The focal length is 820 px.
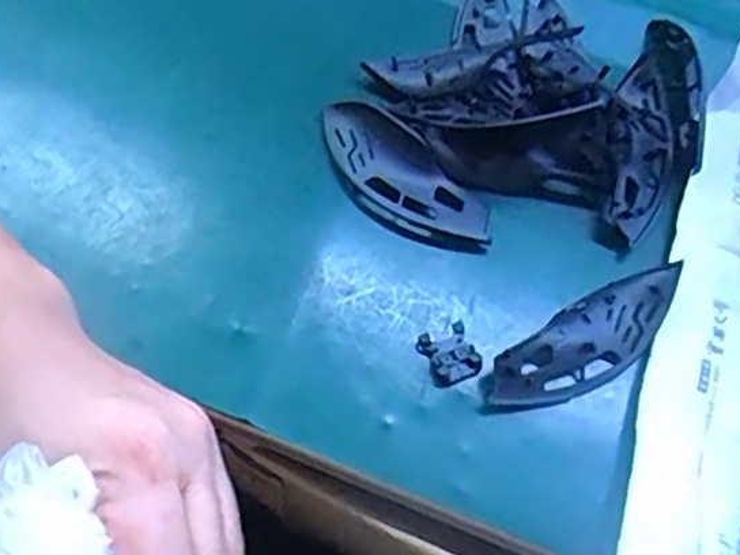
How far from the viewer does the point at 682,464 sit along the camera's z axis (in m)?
0.344

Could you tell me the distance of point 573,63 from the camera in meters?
0.423

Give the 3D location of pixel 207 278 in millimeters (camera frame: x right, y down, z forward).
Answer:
(-74, 0, 371)

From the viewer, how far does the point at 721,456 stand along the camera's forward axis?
350 millimetres

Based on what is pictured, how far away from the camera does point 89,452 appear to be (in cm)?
25.7

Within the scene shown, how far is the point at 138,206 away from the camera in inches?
15.32

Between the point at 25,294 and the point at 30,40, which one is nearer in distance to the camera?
the point at 25,294

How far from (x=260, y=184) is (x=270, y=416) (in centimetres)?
12.2

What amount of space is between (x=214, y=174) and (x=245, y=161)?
0.056 feet

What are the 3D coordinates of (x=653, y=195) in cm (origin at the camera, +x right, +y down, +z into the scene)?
(13.9, -4.0, 40.3)

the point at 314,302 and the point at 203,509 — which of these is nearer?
the point at 203,509

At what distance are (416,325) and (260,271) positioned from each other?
76 millimetres

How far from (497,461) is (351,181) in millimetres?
146

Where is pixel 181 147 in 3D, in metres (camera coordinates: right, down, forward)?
(-0.097, -0.067, 0.416)

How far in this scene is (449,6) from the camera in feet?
1.515

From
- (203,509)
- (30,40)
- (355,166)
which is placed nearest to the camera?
(203,509)

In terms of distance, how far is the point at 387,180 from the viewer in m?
0.383

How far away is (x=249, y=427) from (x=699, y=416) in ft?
0.633

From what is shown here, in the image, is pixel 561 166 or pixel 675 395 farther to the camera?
pixel 561 166

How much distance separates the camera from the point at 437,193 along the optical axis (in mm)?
388

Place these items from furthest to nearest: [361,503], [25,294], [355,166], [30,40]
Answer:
1. [30,40]
2. [355,166]
3. [361,503]
4. [25,294]

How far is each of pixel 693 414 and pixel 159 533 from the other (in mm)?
229

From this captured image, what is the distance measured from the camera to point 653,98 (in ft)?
1.400
